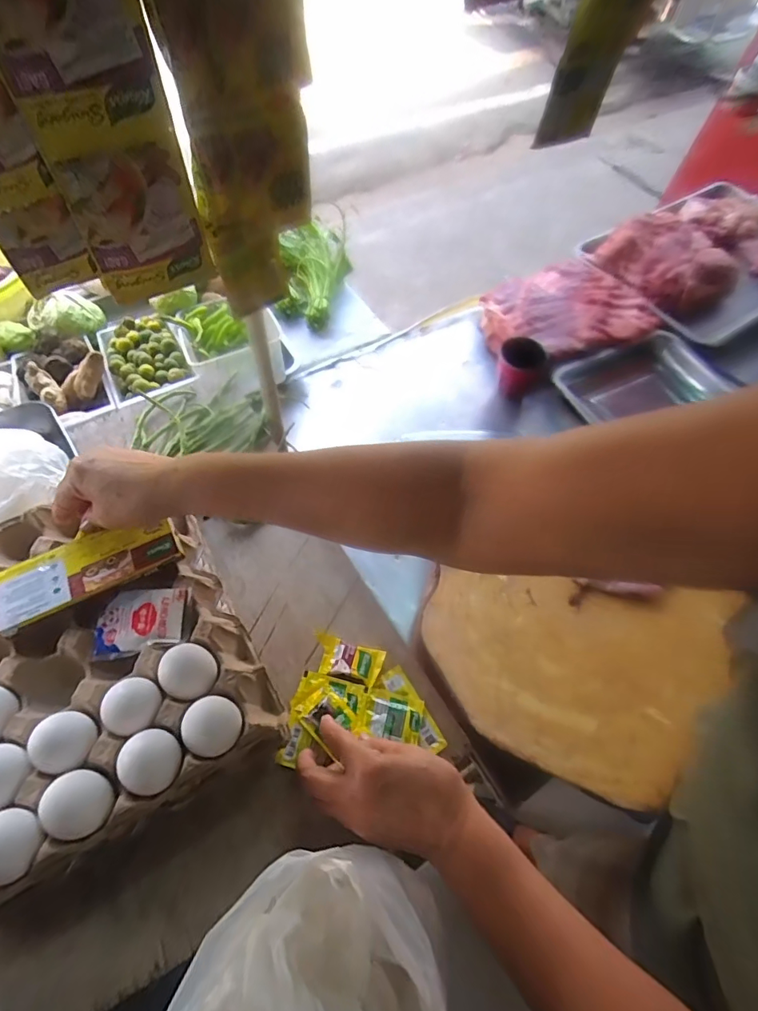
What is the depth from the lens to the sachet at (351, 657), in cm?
50.2
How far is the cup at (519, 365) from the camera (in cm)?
89.7
